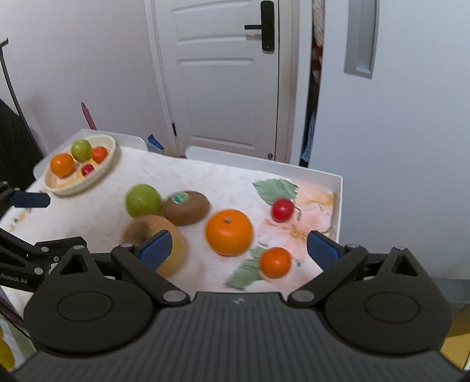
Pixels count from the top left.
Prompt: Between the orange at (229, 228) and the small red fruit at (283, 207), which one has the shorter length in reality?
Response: small red fruit

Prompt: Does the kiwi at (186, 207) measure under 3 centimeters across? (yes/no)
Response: no

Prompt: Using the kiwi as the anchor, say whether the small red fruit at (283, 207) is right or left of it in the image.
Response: right

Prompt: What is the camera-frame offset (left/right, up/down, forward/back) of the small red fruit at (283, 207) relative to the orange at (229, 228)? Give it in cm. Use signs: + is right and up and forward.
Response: [+7.0, +1.9, +4.3]

